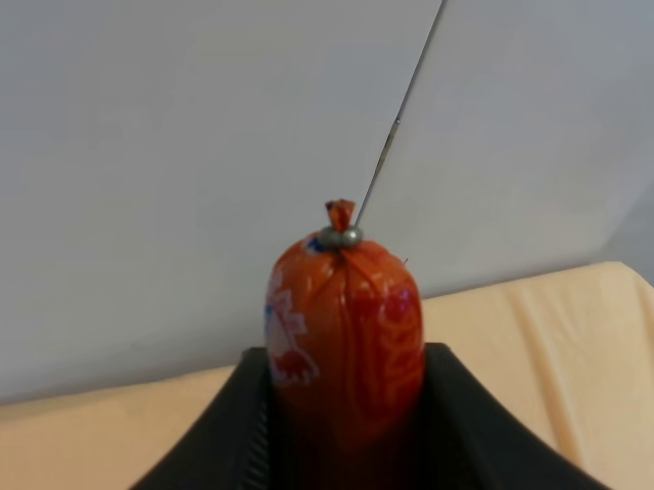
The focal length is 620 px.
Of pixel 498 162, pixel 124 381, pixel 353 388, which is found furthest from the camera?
pixel 498 162

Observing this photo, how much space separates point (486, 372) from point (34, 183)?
421mm

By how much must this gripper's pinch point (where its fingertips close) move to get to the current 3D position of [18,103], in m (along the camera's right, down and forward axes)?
(-0.157, -0.099, 0.191)

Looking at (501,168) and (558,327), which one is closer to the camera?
(501,168)

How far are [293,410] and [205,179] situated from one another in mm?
319

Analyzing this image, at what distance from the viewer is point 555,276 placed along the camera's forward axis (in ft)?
2.423

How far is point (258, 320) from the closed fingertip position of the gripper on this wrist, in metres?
0.421

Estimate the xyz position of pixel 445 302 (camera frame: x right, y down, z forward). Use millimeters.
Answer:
(119, 58, 644)

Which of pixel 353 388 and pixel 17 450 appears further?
pixel 17 450

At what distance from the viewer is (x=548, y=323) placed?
2.192 feet

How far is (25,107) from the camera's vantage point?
31.3 cm

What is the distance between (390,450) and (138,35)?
27.9 cm

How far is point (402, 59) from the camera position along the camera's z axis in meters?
0.412

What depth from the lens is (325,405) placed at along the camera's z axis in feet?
0.310

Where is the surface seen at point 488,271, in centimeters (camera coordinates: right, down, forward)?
(17.4, 2.7, 68.2)

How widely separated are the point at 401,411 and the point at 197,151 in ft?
1.021

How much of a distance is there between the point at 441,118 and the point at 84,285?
28.1 cm

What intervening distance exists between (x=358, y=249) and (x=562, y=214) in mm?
627

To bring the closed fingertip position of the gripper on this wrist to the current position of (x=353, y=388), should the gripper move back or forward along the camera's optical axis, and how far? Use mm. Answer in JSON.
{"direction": "back", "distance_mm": 27}

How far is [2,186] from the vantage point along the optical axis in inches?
13.26

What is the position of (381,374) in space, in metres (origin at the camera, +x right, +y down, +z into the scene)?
(0.008, 0.019, 0.093)

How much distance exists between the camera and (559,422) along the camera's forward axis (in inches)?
22.23

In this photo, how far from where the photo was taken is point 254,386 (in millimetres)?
99

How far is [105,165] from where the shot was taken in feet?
1.177

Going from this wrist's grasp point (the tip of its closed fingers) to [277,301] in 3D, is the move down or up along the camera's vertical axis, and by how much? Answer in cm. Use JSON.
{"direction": "up", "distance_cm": 1.9}

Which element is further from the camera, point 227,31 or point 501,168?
point 501,168

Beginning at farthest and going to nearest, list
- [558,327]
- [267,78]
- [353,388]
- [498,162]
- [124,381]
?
[558,327] → [498,162] → [124,381] → [267,78] → [353,388]
